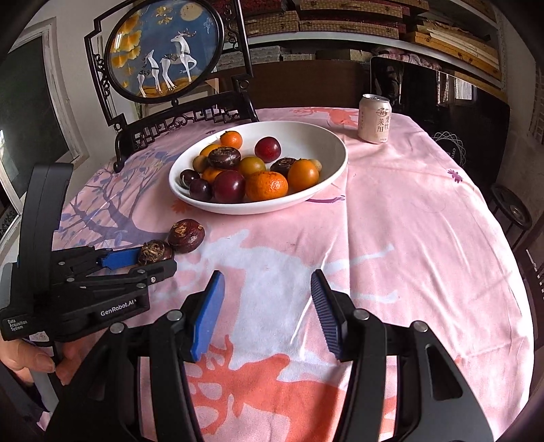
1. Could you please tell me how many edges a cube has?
A cube has 12 edges.
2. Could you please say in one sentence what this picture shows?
The picture shows a table with a pink patterned cloth, holding a white bowl of round, fruit-like items and a drink can, with black gripper parts in the foreground.
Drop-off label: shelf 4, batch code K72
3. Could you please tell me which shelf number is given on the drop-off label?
The label gives shelf 4.
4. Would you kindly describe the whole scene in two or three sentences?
A pink patterned cloth covers a large table, on which there are a white bowl of orange and dark red round items, a drink can and a couple of dark brown round items. Black mechanical parts fill the foreground, and part of a person's hand is visible at the lower left. Behind the table are a decorated oval panel in a black ornate frame and shelves of stacked items.
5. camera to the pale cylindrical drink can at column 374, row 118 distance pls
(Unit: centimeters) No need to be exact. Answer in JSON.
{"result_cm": 31}
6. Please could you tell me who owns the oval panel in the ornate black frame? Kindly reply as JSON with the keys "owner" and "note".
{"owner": null, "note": "I'm sorry, but I can't tell who owns the panel from the photo."}
